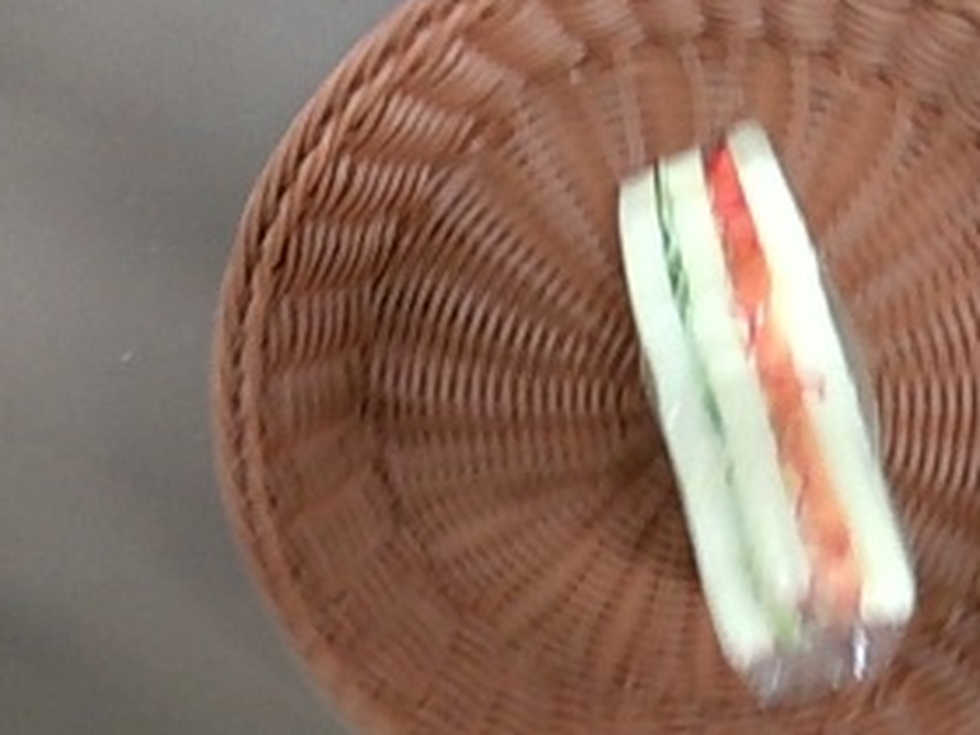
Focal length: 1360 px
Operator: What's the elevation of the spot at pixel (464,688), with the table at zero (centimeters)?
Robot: 3.2 cm
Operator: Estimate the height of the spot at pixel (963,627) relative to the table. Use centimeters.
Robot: 2.2 cm
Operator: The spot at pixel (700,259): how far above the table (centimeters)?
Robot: 6.0 cm
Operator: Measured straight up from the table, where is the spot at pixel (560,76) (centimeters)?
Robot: 1.6 cm
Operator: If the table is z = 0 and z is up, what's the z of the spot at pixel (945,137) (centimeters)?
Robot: 1.7 cm
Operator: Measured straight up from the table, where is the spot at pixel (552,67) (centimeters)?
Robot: 2.1 cm
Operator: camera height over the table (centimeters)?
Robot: 43.8 cm
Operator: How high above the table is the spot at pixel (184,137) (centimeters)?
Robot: 0.0 cm
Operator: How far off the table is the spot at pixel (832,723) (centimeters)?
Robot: 2.7 cm
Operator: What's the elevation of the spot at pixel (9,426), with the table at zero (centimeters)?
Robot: 0.0 cm
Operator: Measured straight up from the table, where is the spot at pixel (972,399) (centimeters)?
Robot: 1.8 cm
